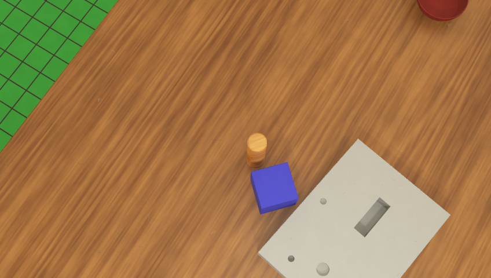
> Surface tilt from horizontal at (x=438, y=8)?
0°
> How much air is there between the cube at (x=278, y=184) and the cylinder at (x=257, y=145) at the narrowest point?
0.01 metres
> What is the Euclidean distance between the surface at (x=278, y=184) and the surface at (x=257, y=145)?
0.06 metres
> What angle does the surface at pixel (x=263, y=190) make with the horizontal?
0°
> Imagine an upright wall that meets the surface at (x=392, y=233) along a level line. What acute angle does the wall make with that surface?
90°
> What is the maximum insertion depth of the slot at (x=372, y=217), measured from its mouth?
0.02 metres
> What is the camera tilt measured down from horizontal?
73°
